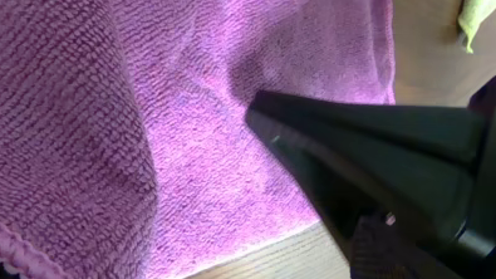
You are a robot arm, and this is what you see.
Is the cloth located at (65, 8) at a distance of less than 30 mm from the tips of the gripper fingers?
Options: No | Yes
No
